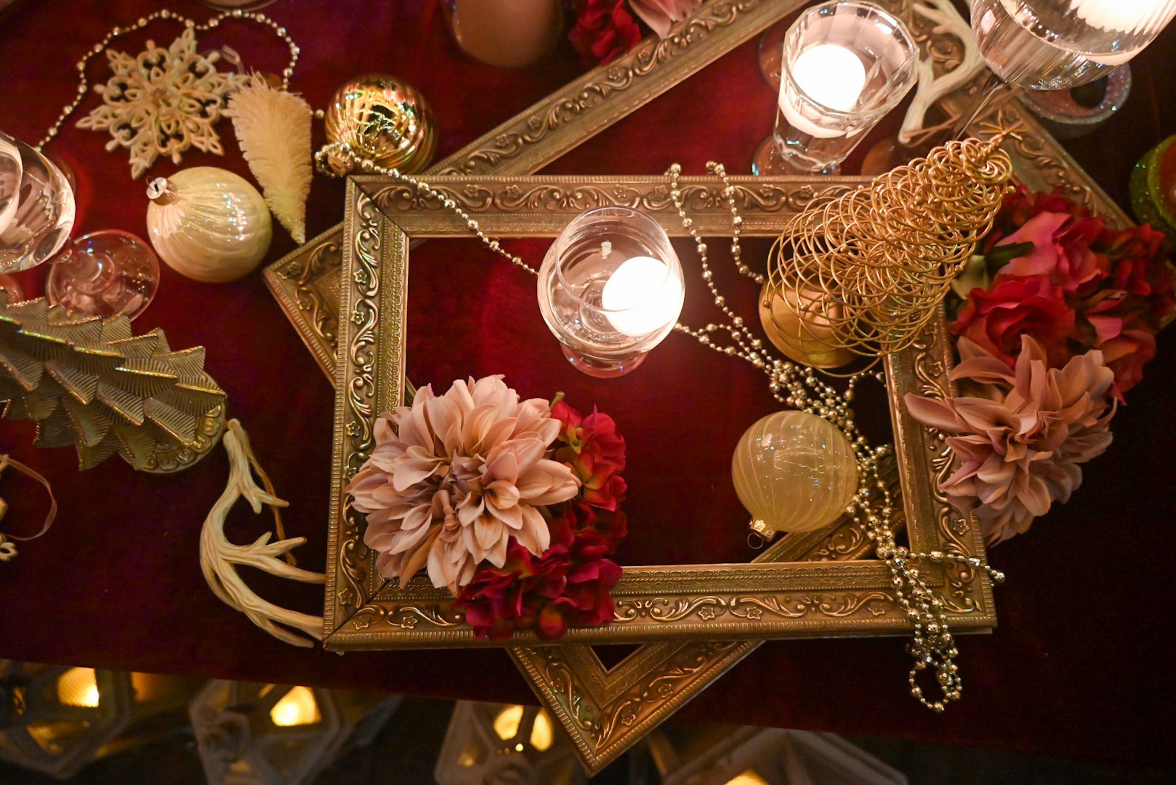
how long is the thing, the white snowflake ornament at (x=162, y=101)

Roughly 4.6 inches

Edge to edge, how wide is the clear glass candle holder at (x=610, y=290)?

Roughly 3.4 inches

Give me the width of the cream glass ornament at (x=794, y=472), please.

Roughly 2.8 inches

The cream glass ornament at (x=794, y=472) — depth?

Roughly 21.4 inches

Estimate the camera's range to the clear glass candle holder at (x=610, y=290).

Roughly 22.2 inches

